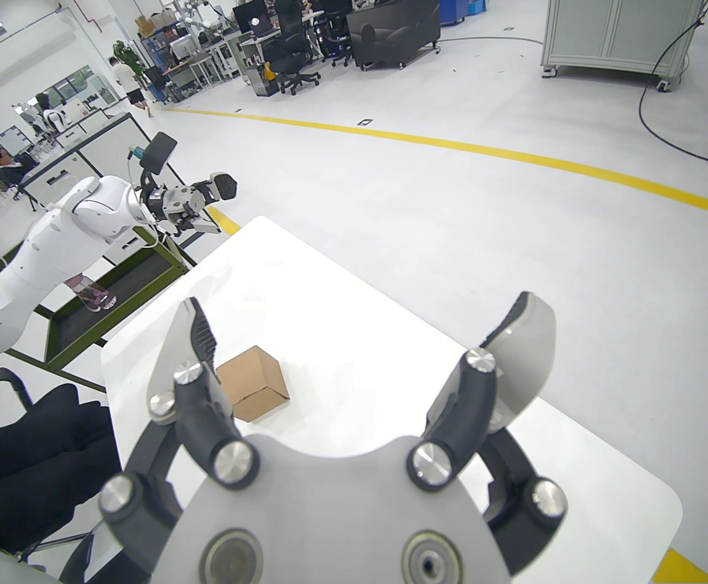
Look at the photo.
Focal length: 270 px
The spot at (501,314) sits 3.5 ft from the camera.
The front-to-back separation from the spot at (315,124) back to the spot at (194,124) is 2.6 ft.
The scene depth at the spot at (110,381) is 1.9 ft.
When the spot at (540,92) and the spot at (423,337) are compared by distance to the camera, the closer is the spot at (423,337).
In camera coordinates, the spot at (199,150) has a depth of 9.0 ft.
A straight line from the spot at (194,124) to the spot at (315,124) would be 6.2 ft long.
